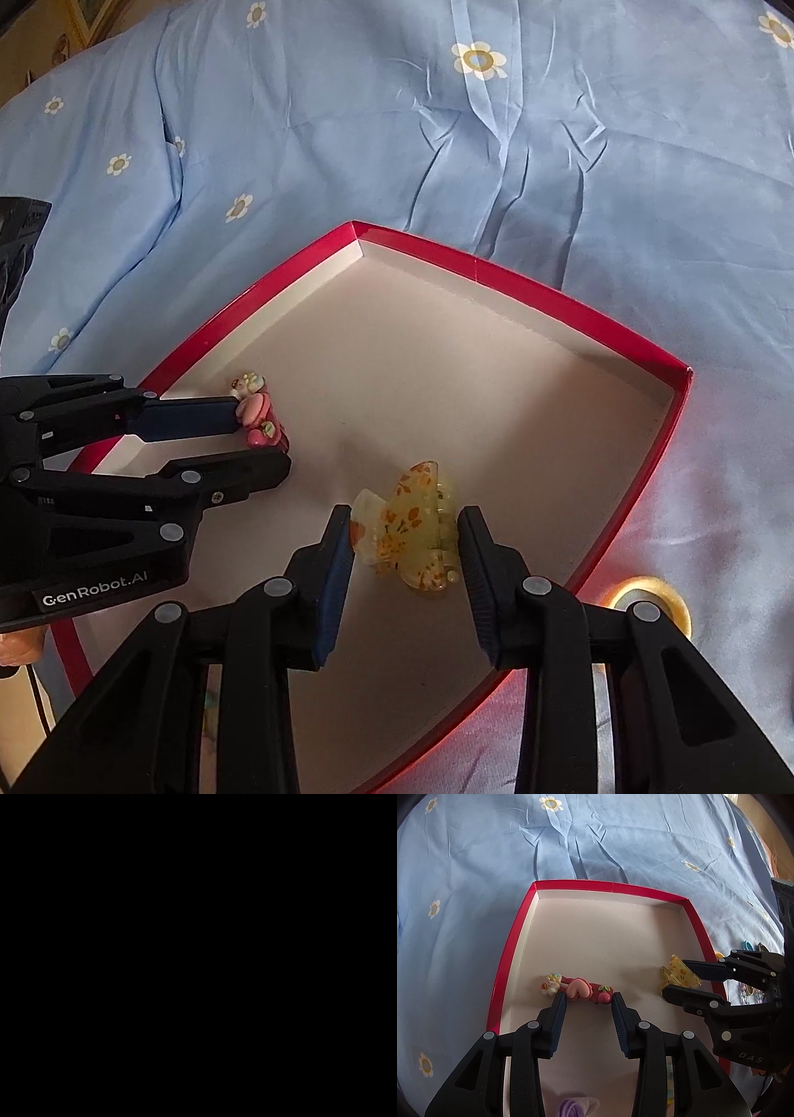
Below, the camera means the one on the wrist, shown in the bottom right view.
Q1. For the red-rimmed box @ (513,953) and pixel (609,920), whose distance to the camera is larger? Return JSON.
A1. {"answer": "pixel (609,920)"}

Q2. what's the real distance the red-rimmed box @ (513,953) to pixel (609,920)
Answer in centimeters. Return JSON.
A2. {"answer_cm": 10.9}

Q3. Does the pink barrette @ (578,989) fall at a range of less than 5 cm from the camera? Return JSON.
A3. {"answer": false}

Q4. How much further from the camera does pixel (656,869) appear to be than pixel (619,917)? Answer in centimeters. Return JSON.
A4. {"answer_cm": 4.4}

